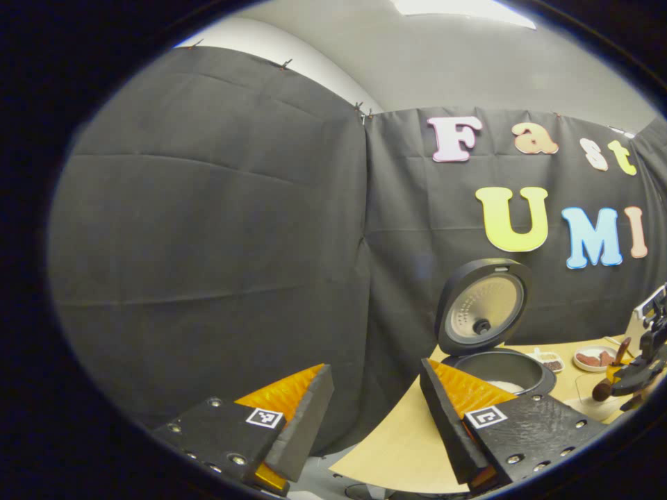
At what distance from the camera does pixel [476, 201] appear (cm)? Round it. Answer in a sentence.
Seen from the camera, pixel [476, 201] lies at a depth of 83cm.
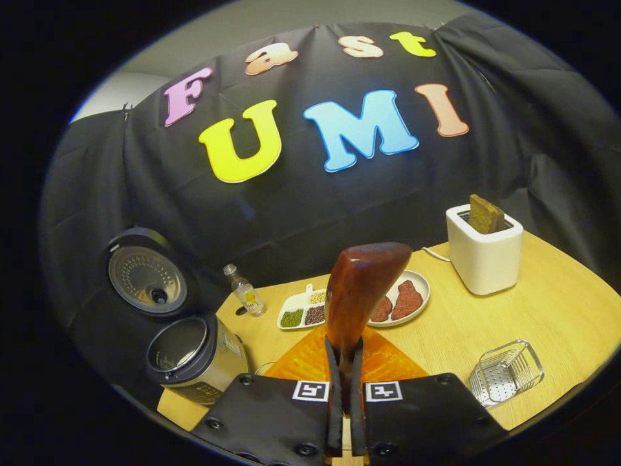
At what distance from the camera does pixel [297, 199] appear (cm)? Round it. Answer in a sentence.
Seen from the camera, pixel [297, 199] lies at a depth of 74cm.
